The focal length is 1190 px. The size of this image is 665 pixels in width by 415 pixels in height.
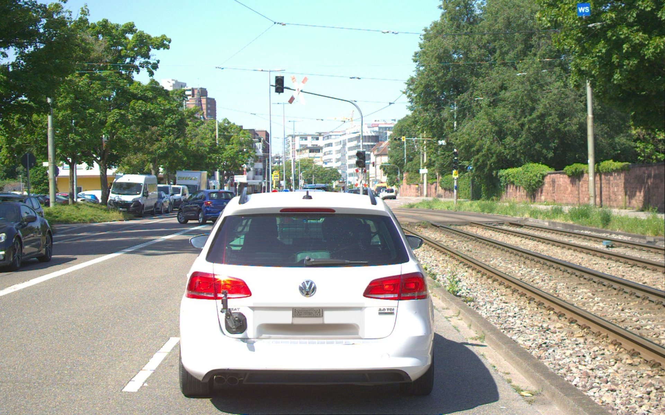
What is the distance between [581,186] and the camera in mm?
67018

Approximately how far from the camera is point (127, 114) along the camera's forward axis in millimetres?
69773

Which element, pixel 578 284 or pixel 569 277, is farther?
pixel 569 277

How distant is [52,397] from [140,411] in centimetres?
90

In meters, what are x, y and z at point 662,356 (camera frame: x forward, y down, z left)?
(10.23, 1.32, -2.86)

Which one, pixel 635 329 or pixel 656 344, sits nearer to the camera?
pixel 656 344

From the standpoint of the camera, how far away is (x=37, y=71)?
43628 mm

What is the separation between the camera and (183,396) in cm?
773

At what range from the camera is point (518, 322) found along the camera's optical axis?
41.7 ft

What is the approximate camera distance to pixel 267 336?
23.4ft

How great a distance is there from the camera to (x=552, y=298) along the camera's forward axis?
15.3 meters

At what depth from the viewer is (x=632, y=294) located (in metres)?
16.7

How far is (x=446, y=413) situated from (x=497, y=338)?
3472mm

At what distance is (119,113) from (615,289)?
55571 millimetres

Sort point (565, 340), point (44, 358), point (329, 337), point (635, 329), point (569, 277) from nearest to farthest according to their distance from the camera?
1. point (329, 337)
2. point (44, 358)
3. point (565, 340)
4. point (635, 329)
5. point (569, 277)

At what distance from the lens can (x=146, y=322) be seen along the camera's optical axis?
12.8 m

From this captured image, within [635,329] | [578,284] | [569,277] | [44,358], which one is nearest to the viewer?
[44,358]

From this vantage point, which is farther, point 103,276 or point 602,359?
point 103,276

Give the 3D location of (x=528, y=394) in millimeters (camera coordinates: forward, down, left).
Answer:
(8606, 1376, -1437)

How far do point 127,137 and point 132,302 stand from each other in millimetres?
59241

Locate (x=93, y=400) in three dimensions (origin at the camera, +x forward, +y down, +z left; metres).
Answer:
(8.25, 1.37, 1.64)

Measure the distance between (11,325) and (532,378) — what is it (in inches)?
230

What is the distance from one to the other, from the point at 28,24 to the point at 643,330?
32480 mm
